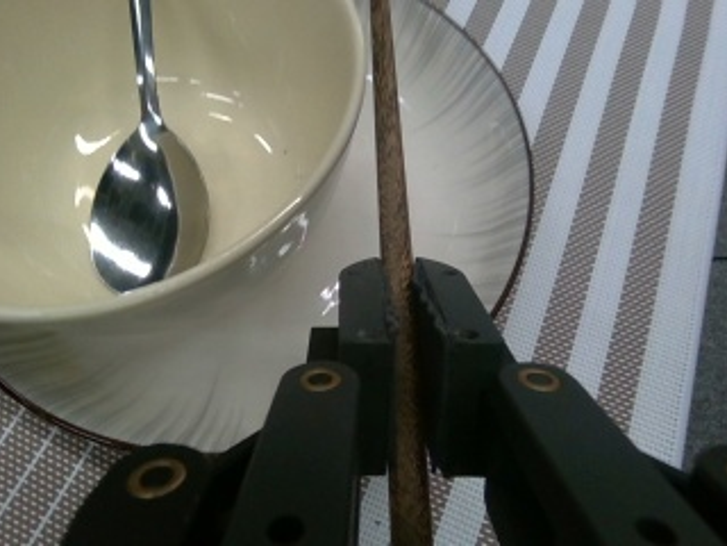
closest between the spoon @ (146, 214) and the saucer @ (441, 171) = The spoon
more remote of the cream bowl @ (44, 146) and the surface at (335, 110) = The cream bowl @ (44, 146)
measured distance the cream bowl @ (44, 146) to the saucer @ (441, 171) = 13.1 centimeters
